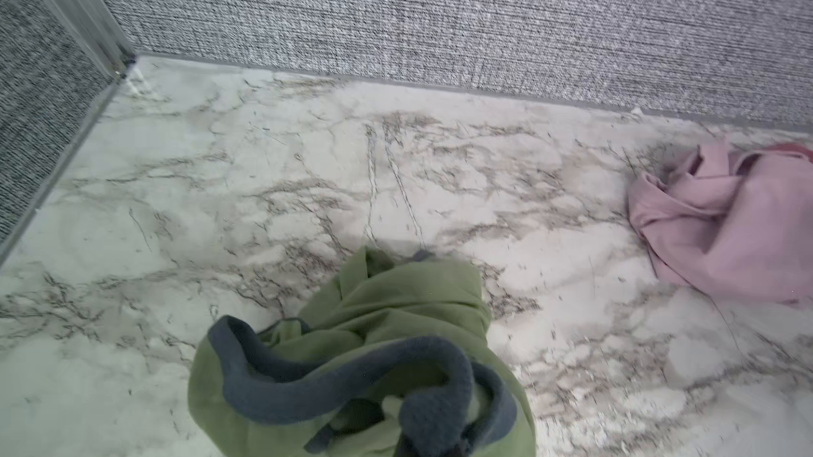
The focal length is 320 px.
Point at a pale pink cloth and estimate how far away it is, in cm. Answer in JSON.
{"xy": [748, 228], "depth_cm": 34.4}
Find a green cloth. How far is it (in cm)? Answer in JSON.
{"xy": [381, 302], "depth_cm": 27.2}
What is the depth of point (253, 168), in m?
0.396
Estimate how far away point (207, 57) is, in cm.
47.8
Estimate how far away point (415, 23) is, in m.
0.461
